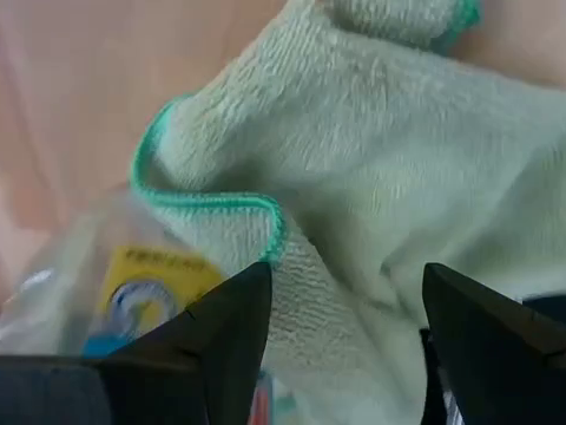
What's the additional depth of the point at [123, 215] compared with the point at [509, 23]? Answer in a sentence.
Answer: In this image, the point at [123, 215] is behind the point at [509, 23] by roughly 22 mm.
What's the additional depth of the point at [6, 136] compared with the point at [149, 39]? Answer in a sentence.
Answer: In this image, the point at [6, 136] is behind the point at [149, 39] by roughly 24 mm.
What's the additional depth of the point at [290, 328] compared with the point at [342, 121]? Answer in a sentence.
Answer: In this image, the point at [290, 328] is behind the point at [342, 121] by roughly 22 mm.
